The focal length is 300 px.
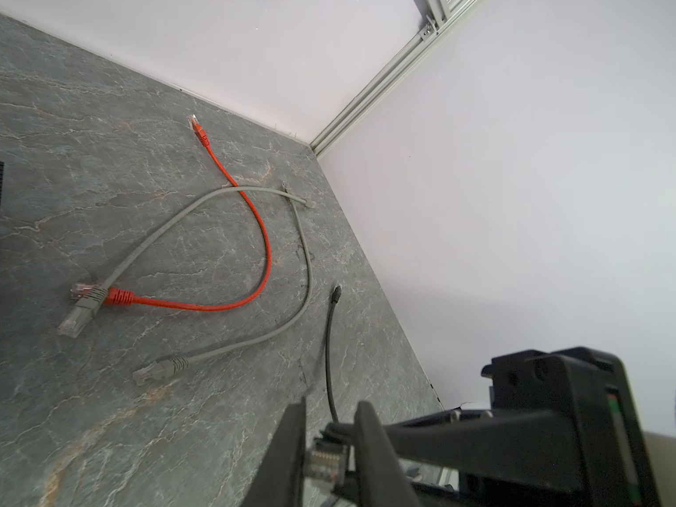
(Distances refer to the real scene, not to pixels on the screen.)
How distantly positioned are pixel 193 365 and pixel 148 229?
14.5 cm

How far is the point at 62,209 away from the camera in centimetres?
25.7

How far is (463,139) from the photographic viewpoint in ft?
2.23

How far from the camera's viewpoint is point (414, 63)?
0.71 metres

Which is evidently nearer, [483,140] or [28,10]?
[28,10]

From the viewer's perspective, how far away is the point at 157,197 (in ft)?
1.12

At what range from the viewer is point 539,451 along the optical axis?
98 millimetres

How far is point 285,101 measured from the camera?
656 millimetres

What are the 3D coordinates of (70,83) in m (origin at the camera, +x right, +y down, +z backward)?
(-0.304, -0.181, -0.322)

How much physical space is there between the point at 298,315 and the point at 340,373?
0.10m

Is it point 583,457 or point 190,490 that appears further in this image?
point 190,490

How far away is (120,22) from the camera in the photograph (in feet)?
1.25

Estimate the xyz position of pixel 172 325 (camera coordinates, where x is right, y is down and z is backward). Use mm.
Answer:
(-163, 66, -284)

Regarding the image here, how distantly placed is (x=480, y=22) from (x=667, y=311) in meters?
0.63

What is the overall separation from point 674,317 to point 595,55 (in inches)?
18.00

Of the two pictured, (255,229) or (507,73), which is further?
(507,73)

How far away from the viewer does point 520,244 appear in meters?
0.64
